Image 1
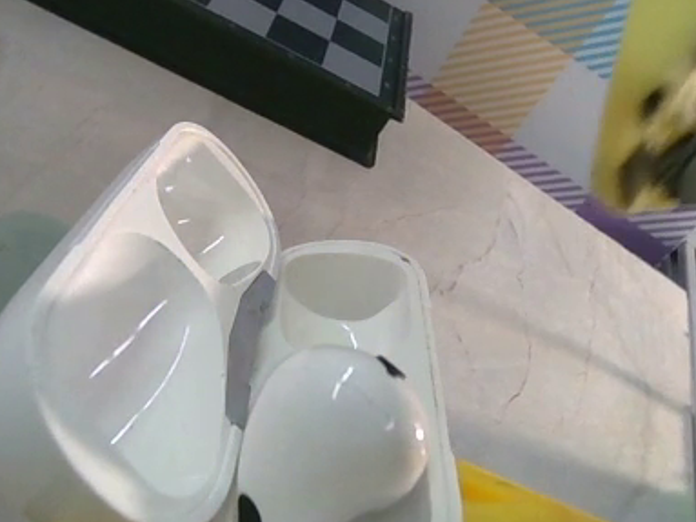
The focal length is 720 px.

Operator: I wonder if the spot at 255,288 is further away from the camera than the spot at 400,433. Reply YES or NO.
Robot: YES
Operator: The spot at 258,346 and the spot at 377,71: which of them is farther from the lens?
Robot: spot at 377,71
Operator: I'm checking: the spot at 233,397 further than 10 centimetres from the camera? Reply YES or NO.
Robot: NO
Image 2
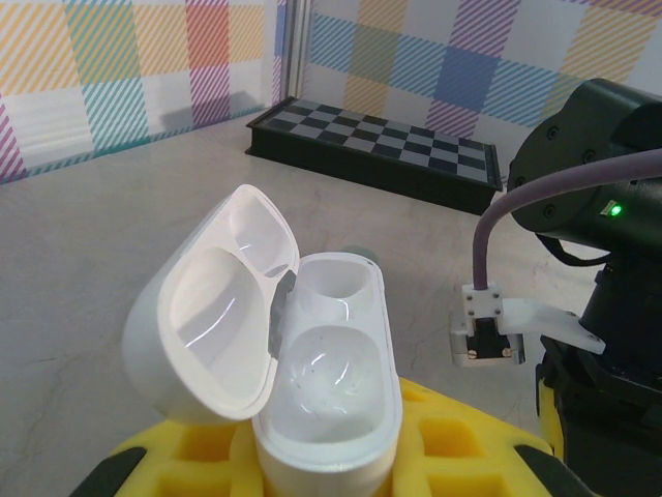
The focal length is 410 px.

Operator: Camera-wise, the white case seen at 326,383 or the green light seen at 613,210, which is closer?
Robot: white case
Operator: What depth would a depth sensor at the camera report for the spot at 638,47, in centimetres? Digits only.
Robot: 54.5
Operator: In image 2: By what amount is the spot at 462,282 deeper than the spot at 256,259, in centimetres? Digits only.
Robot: 33.5
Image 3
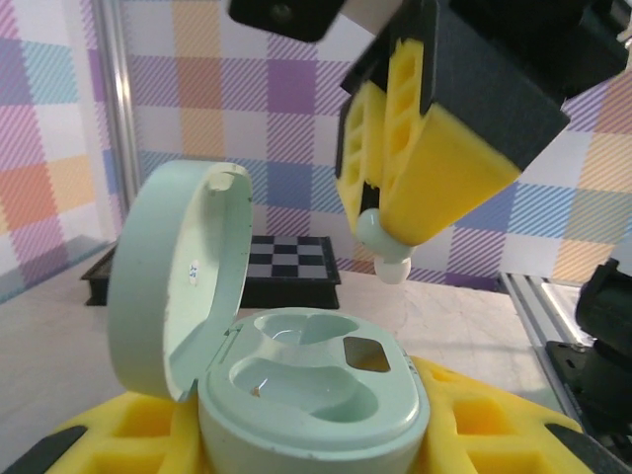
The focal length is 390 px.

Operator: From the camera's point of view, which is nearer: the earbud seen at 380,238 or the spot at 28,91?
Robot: earbud seen at 380,238
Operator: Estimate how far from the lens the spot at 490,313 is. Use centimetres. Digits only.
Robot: 56.1
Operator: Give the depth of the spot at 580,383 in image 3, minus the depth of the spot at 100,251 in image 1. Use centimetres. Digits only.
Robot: 33.8
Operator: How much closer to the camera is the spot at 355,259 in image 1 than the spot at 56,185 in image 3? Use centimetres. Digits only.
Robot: 55.0
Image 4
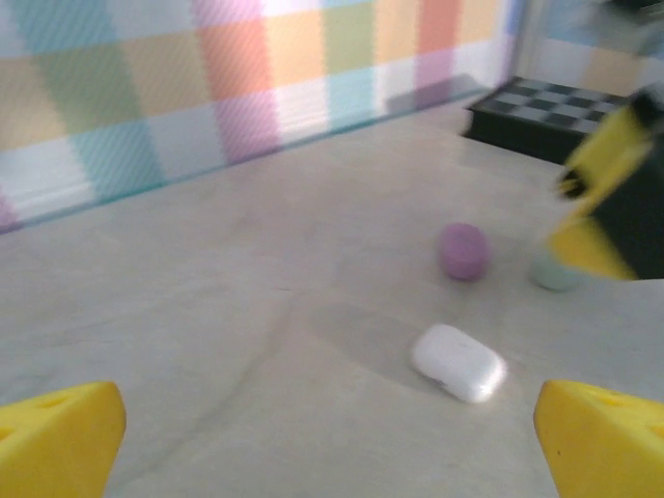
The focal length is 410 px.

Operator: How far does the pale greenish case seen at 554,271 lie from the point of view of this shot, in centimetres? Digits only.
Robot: 34.2
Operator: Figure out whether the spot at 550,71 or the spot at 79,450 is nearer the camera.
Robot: spot at 79,450
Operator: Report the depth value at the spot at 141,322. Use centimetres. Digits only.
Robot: 34.7
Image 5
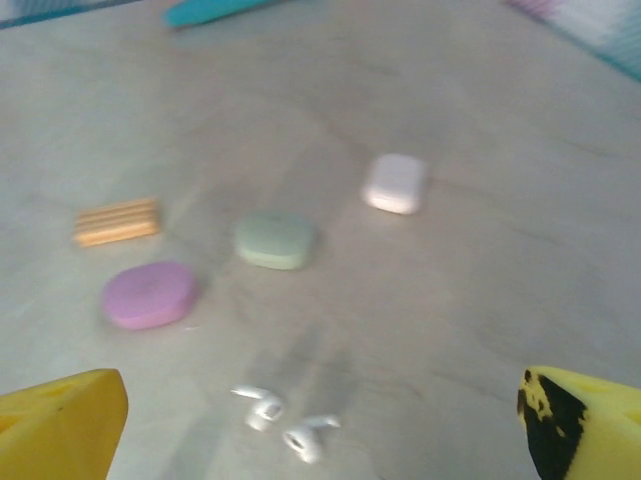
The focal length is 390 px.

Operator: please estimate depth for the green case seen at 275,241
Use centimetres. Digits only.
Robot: 28.5
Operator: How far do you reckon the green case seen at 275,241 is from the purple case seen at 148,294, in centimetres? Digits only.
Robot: 9.6
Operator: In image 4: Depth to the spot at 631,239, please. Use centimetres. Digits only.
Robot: 16.7
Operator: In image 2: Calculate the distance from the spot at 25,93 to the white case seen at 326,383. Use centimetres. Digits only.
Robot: 55.3
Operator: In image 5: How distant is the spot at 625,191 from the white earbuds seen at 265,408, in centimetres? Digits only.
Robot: 35.8
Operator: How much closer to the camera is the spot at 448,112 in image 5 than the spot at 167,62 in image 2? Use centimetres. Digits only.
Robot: 17.9
